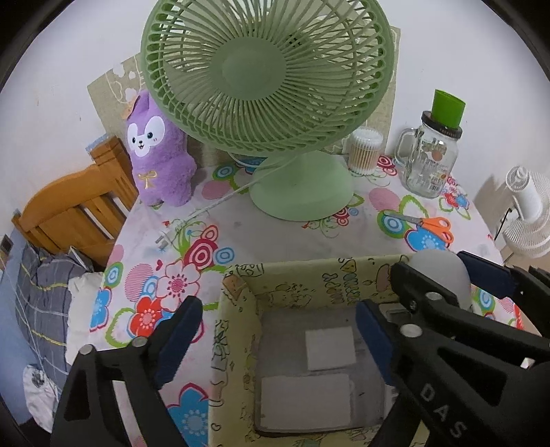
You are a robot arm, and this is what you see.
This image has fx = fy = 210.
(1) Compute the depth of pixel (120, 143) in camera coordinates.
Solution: It's 12.7 in away.
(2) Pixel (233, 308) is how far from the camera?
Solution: About 5.5 in from the camera.
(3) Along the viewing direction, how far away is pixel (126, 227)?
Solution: It's 13.2 in away.
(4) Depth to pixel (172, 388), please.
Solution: Roughly 6.9 in from the viewpoint.
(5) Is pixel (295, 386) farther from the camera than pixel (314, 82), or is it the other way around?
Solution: Pixel (295, 386) is further away.
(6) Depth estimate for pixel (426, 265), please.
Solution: 4.0 in from the camera.
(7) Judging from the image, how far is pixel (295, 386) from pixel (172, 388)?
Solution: They're about 5.7 in apart.
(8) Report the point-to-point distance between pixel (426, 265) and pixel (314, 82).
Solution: Straight line: 5.5 in.
